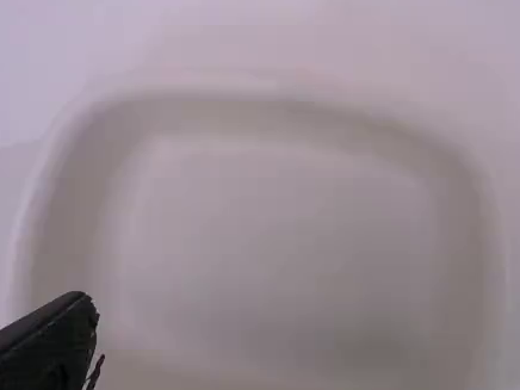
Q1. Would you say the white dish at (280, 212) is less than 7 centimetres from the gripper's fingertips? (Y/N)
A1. N

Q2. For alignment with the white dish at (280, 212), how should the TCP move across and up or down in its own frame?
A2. left by 1.8 centimetres; down by 5.2 centimetres

